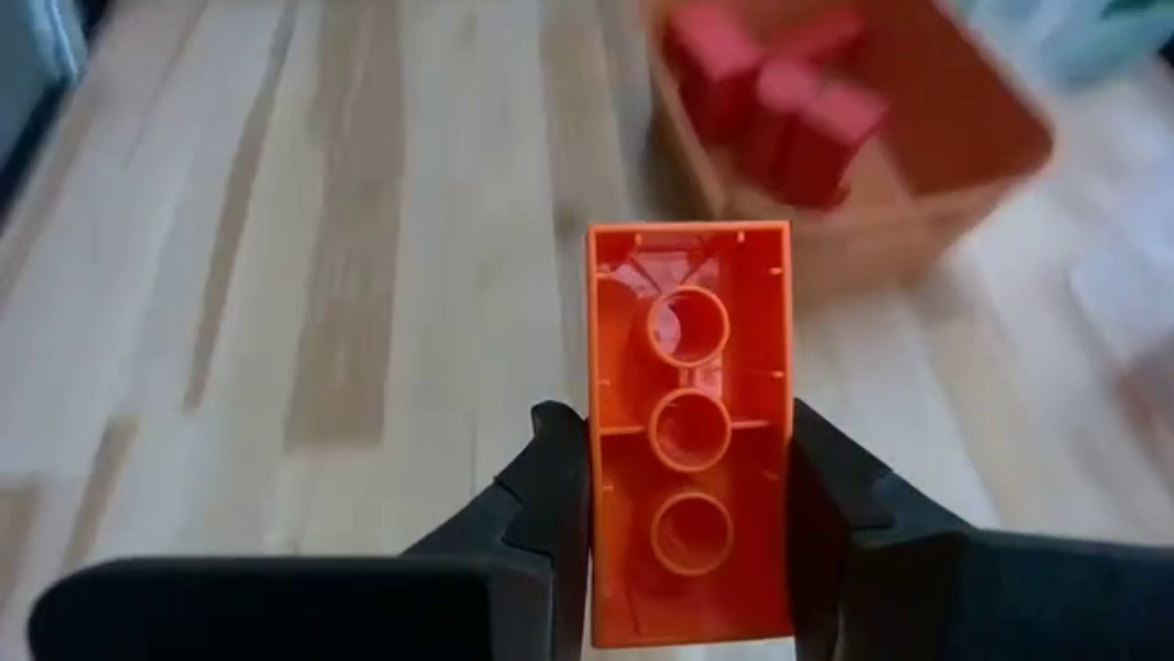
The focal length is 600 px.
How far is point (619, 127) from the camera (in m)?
0.363
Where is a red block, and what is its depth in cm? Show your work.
Pixel: (841, 118)
Endpoints: (798, 205), (857, 87)
Size in the image = √((857 - 798)² + (205 - 87)²) = 132 px
Physical size ≈ 6.4 cm
Distance from the camera = focal length · physical size / size in the image = 600 · 6.4 / 132 = 29.1 cm
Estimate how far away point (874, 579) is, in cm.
5.6
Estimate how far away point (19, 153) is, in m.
0.361
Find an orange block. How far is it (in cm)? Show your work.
Pixel: (686, 278)
Endpoints: (592, 435), (790, 432)
Size in the image = √((790 - 592)² + (435 - 432)²) = 198 px
Physical size ≈ 3.0 cm
Distance from the camera = focal length · physical size / size in the image = 600 · 3.0 / 198 = 9.1 cm
